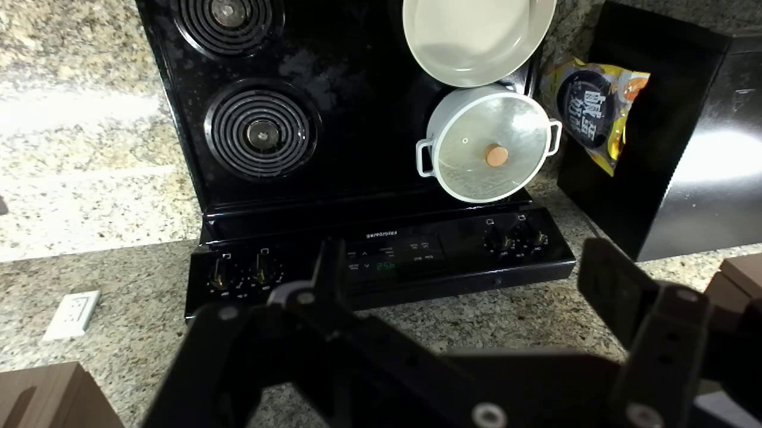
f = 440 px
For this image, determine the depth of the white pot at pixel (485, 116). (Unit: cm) around 84.2 centimetres
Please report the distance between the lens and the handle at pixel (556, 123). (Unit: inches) around 34.6 inches
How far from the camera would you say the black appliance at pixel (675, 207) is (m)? around 0.847 metres
